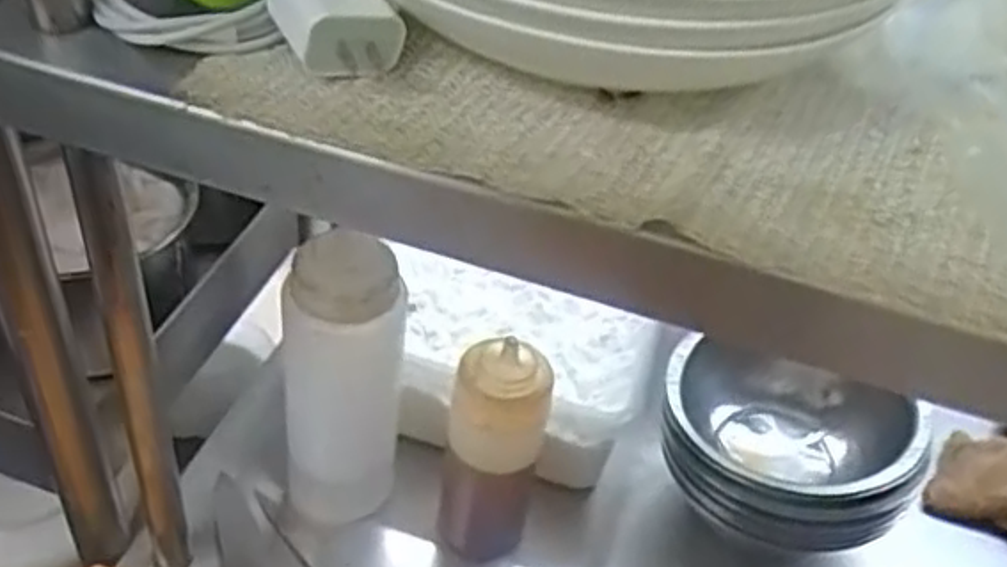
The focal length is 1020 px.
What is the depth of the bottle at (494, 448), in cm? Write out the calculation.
Edge pixels: (512, 336), (473, 560)
True size ≈ 15.2 cm
Apparent size = √((512 - 473)² + (560 - 336)²) = 227 px
Depth = focal length × true size / apparent size = 1020 × 15.2 / 227 = 68.3 cm
